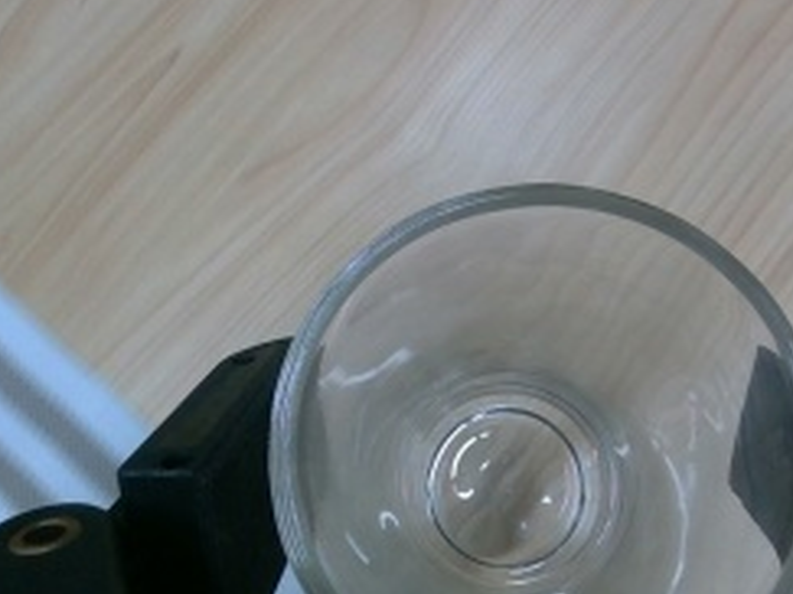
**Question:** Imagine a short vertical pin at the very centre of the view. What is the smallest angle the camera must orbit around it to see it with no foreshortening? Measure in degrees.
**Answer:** 69

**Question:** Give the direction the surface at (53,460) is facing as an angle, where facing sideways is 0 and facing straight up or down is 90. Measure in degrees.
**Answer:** 90

